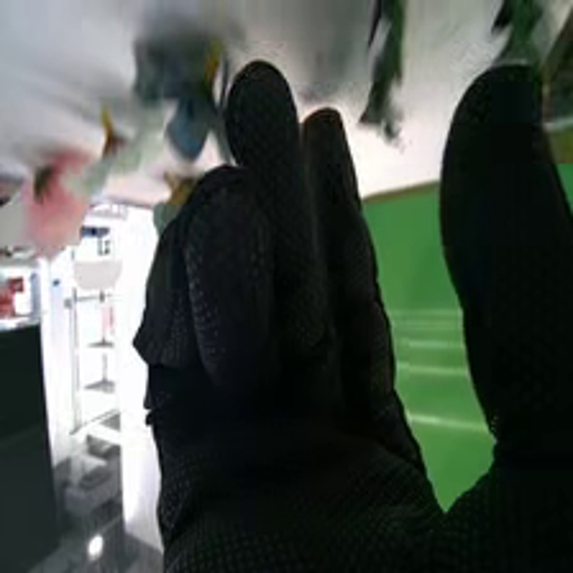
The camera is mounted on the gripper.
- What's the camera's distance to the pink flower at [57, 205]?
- 6.7 in
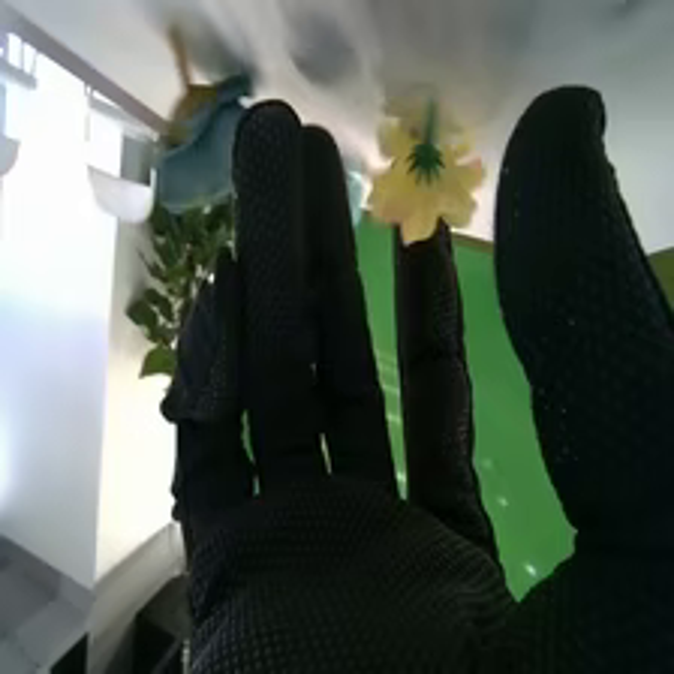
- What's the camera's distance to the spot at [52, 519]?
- 102.4 in
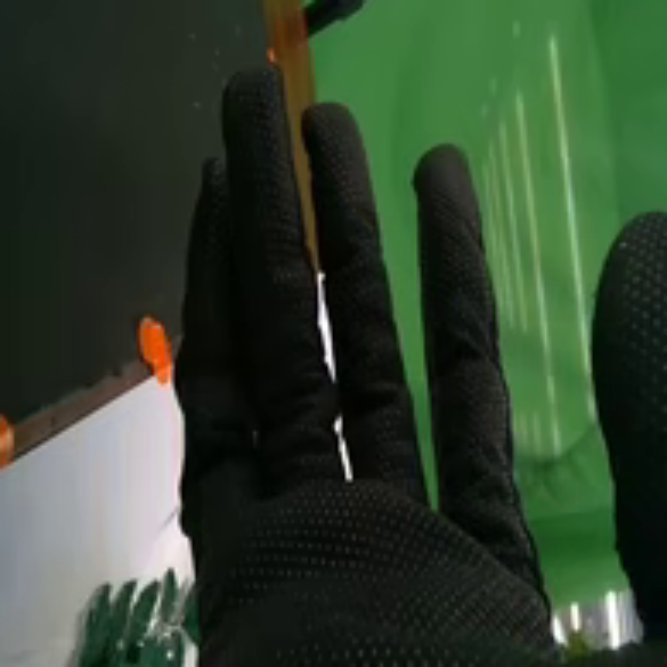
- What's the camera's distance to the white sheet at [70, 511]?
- 5.9 in
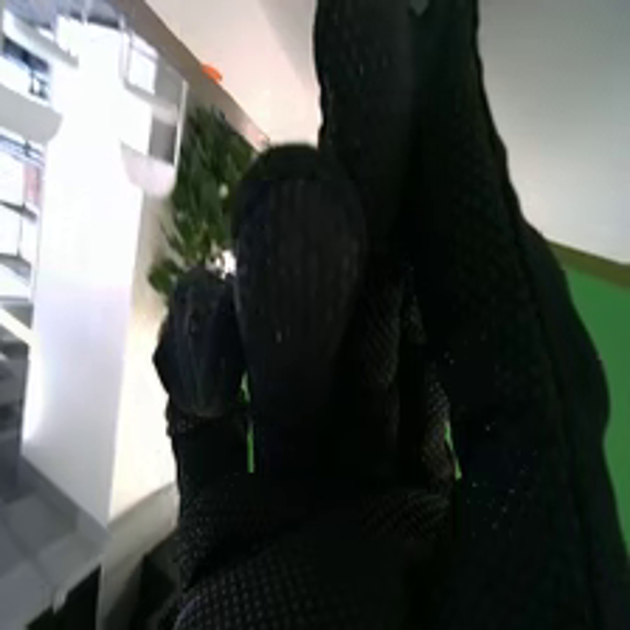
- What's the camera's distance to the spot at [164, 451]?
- 117.9 in
